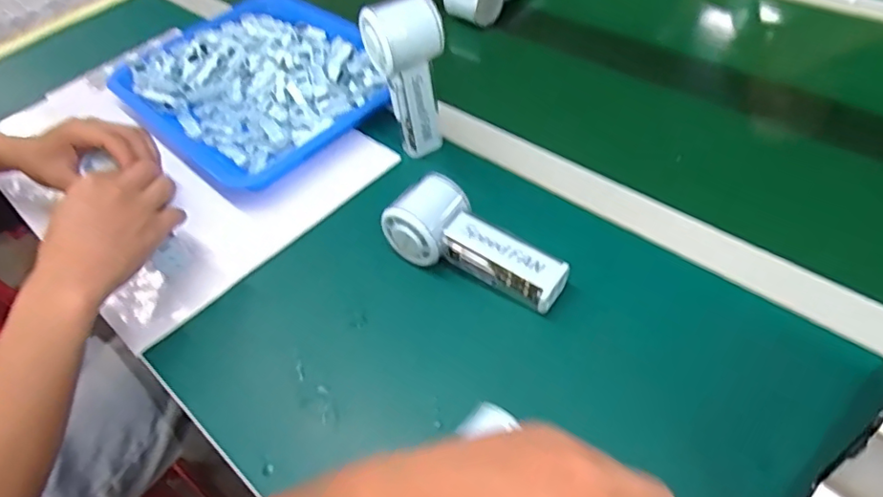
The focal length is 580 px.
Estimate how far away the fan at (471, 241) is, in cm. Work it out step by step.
Edges: (396, 198), (550, 308)
Physical size ≈ 15.2 cm
Size in pixels = √((550 - 396)² + (308 - 198)²) = 189 px
Distance from the camera = focal length · physical size / size in pixels = 580 · 15.2 / 189 = 46.6 cm
